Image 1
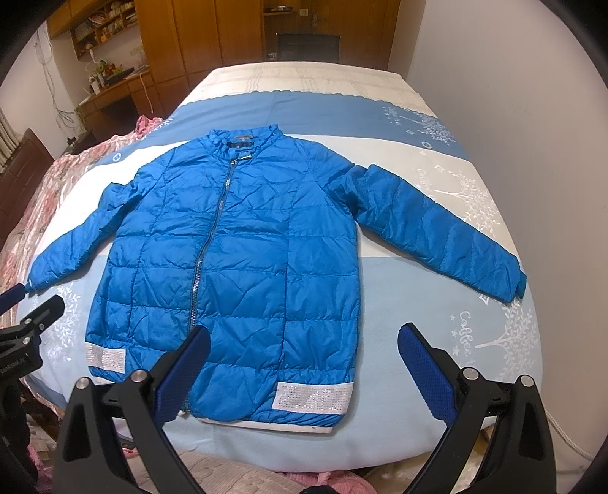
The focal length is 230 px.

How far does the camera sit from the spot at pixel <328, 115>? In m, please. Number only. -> 0.553
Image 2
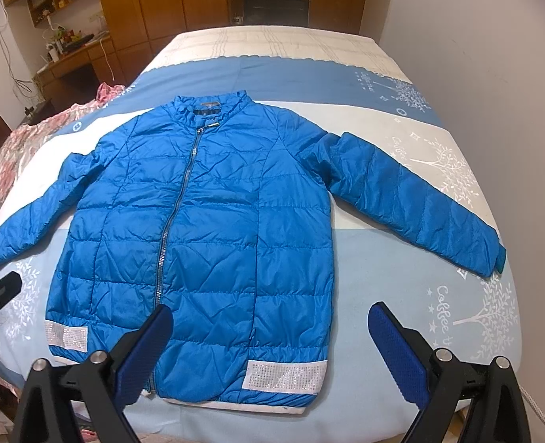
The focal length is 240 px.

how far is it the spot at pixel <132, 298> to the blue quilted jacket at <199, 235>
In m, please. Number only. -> 0.124
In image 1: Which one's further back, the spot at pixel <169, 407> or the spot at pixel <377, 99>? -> spot at pixel <377, 99>
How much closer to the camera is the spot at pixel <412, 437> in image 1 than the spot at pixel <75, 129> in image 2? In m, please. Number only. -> 0.273
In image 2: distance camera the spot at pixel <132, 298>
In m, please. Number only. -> 0.260
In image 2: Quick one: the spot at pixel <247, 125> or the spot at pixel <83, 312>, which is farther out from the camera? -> spot at pixel <247, 125>
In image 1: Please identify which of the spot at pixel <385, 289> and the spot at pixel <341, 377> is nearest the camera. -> spot at pixel <341, 377>
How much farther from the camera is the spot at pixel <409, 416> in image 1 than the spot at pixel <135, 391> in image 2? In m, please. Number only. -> 0.176
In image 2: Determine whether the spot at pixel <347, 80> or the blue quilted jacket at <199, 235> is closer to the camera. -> blue quilted jacket at <199, 235>
